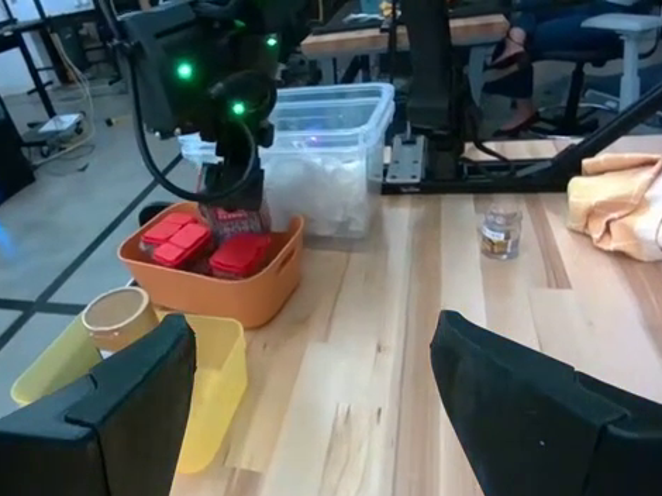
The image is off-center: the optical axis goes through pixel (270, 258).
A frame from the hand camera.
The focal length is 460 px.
- With x right, y down, z forward as the camera axes, give the position of the lid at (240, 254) relative to the gripper's fingertips in cm.
= (-4.4, -2.4, 39.5)
